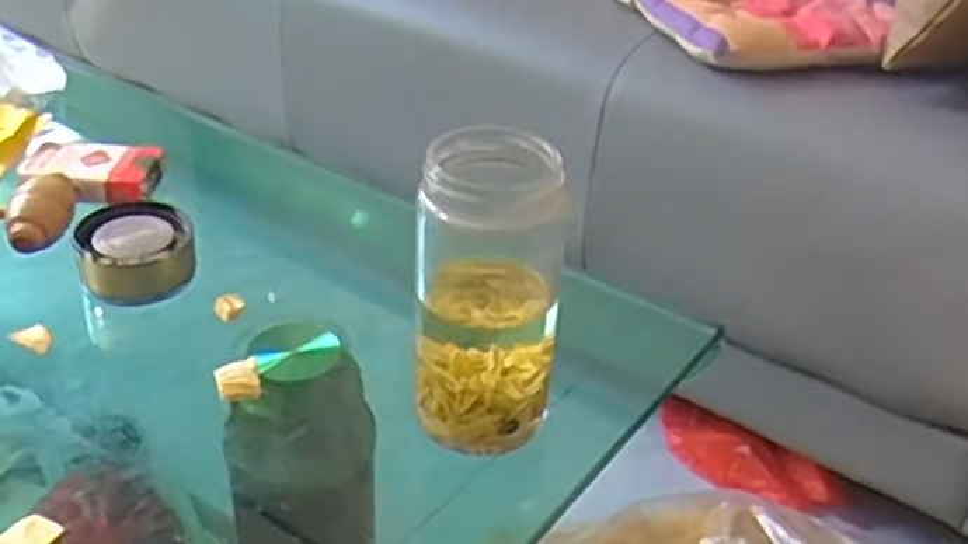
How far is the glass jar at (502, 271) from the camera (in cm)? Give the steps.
Endpoints: (492, 125), (492, 453)
True span ≈ 15.9 cm
Span in pixels = 453 − 125 = 328 px
Focal length ≈ 1040 px
Depth = focal length × true span / span in pixels = 1040 × 15.9 / 328 = 50.4 cm
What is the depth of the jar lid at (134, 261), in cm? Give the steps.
Endpoints: (76, 255), (196, 256)
True span ≈ 7.2 cm
Span in pixels = √((196 − 76)² + (256 − 255)²) = 120 px
Depth = focal length × true span / span in pixels = 1040 × 7.2 / 120 = 62.4 cm
